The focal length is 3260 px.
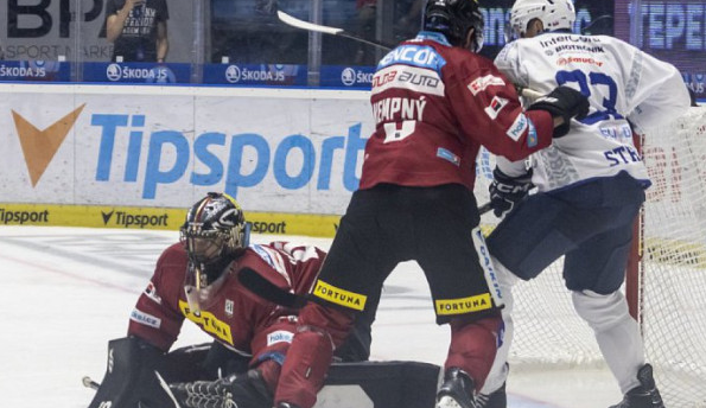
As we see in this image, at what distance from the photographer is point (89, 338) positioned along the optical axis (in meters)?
12.4

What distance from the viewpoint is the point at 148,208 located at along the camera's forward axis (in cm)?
1986

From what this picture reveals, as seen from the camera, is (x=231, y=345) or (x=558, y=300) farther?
(x=558, y=300)

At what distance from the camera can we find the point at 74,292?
1479 centimetres

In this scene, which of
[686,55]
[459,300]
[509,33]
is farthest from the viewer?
[686,55]

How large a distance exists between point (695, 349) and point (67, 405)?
6.48ft

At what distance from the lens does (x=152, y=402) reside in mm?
9072

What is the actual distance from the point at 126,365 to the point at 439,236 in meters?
1.37

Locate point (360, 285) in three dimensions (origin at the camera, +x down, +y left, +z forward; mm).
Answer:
(206, -18, 8243)

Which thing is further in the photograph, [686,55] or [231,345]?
[686,55]

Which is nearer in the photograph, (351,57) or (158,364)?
(158,364)

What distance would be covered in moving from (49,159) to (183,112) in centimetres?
95

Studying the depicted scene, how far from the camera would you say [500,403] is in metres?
8.96

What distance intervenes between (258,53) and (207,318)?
35.7ft

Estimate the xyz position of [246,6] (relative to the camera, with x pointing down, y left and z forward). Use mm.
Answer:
(-1216, 658, 20042)

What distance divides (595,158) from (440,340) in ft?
12.3

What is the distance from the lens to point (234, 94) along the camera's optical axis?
19.6m

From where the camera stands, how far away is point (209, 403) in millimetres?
8853

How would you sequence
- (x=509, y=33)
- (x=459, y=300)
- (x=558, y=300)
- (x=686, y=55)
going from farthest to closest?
(x=686, y=55) → (x=558, y=300) → (x=509, y=33) → (x=459, y=300)

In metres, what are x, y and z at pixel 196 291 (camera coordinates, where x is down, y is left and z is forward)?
(0.24, 0.43, 9.00)

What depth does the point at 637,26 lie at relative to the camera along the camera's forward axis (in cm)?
1800

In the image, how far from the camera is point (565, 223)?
29.0 ft

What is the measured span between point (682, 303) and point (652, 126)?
0.99 metres
